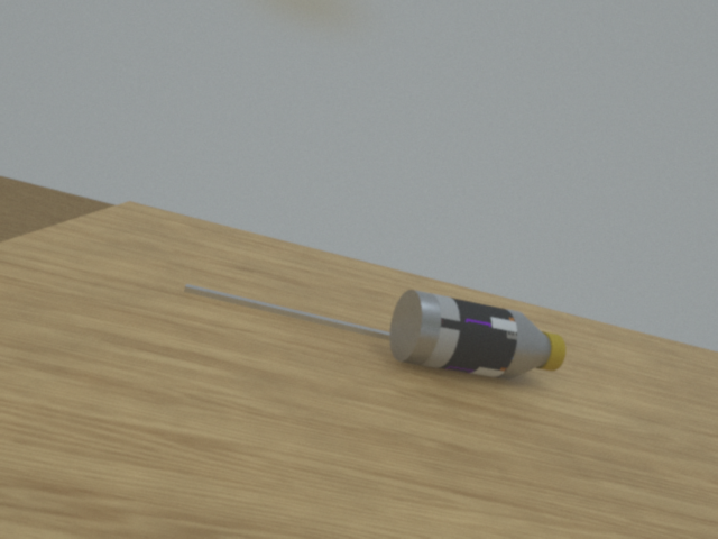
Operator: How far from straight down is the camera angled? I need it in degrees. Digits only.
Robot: 80
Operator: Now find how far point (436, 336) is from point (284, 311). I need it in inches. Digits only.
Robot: 5.1
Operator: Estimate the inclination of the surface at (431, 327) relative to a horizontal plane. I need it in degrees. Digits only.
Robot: 71
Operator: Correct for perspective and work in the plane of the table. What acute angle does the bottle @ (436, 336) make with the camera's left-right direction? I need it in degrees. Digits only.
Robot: 17
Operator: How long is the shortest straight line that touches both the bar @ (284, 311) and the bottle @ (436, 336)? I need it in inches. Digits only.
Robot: 0.9
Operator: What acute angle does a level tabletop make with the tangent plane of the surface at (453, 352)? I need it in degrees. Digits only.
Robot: 76
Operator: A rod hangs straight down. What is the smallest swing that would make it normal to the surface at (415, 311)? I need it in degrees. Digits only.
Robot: 90
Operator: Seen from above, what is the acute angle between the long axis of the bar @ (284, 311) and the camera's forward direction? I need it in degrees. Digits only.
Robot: 82
